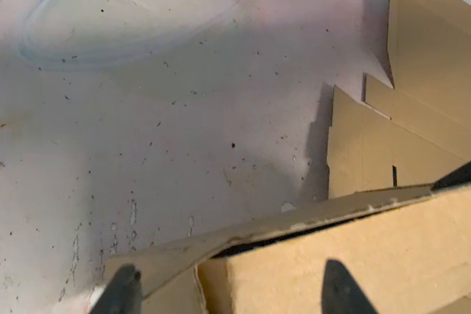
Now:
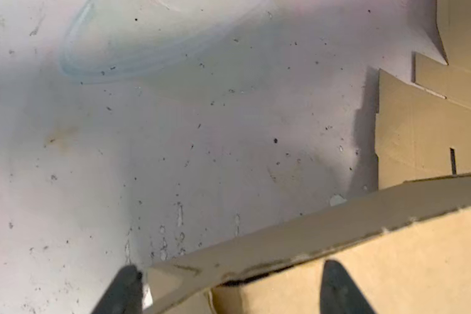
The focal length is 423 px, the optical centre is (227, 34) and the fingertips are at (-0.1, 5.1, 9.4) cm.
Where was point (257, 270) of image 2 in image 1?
[240, 241]
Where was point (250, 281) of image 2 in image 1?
[236, 252]
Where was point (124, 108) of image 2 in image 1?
[82, 98]
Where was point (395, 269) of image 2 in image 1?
[365, 253]
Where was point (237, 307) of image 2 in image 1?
[222, 278]
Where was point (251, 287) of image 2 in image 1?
[237, 259]
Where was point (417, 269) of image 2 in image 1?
[383, 255]
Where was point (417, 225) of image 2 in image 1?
[384, 214]
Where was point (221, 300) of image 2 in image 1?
[206, 272]
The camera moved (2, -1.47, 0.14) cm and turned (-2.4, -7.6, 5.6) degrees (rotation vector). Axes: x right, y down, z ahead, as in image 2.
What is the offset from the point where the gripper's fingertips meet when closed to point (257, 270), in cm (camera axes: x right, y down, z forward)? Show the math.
In image 1: (240, 241)
Lens distortion: small
Without the rotation = (240, 241) rotated by (2.4, 7.6, -5.6) degrees = (315, 218)
Disparity in x = 315 - 257 = 58 px
Pixels from centre = 315 - 227 = 88 px
Depth = (focal length × move right - pixels from centre × move ahead) / disparity = (423 × 2 - 88 × 0.14) / 58 = (846 - 12.32) / 58 = 833.68 / 58 = 14.4 cm
Right of the camera ≈ 1.0 cm
Down from the camera ≈ 7.5 cm
Offset = (right, down, depth) - fingertips = (1.0, 7.5, 14.4) - (-0.1, 5.1, 9.4) = (1.1, 2.4, 5.0) cm
Would the fingertips close on that exact spot? no
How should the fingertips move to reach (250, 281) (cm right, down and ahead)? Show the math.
In image 1: (236, 252)
Lens distortion: small
Without the rotation = (236, 252) rotated by (2.4, 7.6, -5.6) degrees = (312, 228)
Disparity in x = 312 - 250 = 62 px
Pixels from centre = 312 - 227 = 85 px
Depth = (focal length × move right - pixels from centre × move ahead) / disparity = (423 × 2 - 85 × 0.14) / 62 = (846 - 11.9) / 62 = 834.1 / 62 = 13.5 cm
Right of the camera ≈ 0.7 cm
Down from the camera ≈ 7.3 cm
Offset = (right, down, depth) - fingertips = (0.7, 7.3, 13.5) - (-0.1, 5.1, 9.4) = (0.8, 2.2, 4.1) cm
Would the fingertips close on that exact spot? no
